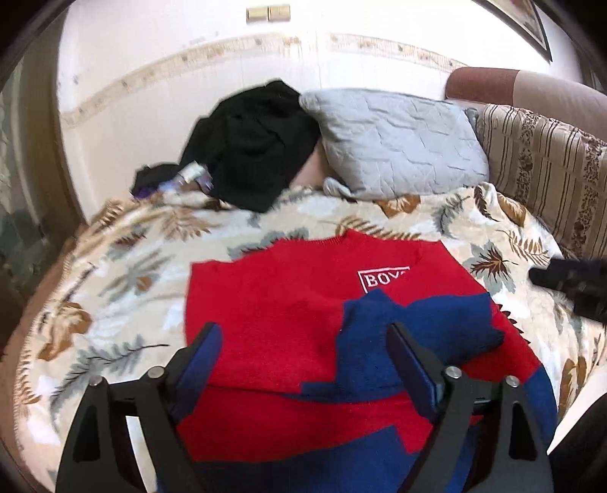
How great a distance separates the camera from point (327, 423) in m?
0.153

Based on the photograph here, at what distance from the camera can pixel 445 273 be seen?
28.9cm

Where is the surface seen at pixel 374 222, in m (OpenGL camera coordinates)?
(0.141, 0.077, -0.441)

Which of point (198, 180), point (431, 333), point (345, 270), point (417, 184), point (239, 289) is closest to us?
point (431, 333)

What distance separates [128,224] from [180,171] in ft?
0.967

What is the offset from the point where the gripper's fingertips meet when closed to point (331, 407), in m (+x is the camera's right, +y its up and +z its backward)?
(0.023, -0.085, -0.034)

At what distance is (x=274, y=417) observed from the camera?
0.158m

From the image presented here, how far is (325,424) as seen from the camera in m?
0.152

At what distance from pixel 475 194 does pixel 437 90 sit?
26.73 inches

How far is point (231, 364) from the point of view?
191mm

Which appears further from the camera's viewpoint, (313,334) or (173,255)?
(173,255)

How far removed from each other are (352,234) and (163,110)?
903 millimetres

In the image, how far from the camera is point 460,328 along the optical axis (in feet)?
0.645

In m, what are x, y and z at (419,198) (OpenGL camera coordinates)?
(0.277, 0.152, -0.493)

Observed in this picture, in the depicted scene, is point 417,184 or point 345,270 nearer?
point 345,270

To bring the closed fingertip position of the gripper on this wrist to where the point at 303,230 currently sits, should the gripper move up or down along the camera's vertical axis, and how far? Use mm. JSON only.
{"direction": "up", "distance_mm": 92}

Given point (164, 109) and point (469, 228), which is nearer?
point (469, 228)

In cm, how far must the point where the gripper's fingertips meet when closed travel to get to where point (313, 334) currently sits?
8.6

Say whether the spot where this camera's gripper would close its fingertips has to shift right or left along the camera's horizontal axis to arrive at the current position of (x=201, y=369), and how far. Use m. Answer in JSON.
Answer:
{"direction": "left", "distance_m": 0.043}

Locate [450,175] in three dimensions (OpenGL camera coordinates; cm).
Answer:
(40.3, 23.5, -51.0)

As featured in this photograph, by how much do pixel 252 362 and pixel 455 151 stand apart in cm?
73.1

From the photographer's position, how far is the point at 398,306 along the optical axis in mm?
220

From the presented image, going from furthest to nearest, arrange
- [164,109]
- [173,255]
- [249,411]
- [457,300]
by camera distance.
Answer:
[164,109]
[173,255]
[457,300]
[249,411]

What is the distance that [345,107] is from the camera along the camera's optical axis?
1.621 feet

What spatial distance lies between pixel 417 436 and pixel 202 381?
0.169 m

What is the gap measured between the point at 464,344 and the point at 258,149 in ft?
1.902

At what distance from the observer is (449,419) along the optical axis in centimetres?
4.6
